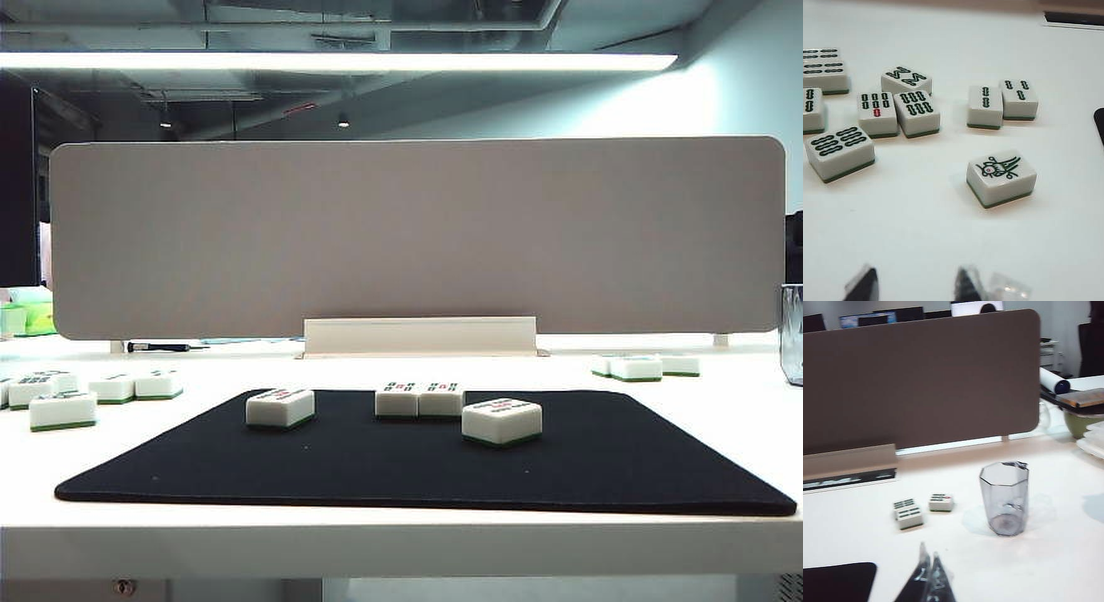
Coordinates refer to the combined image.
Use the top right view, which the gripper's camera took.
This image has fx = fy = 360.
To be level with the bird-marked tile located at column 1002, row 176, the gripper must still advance 15.3 centimeters.
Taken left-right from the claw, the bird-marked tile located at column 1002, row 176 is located 4.4 centimeters to the right.
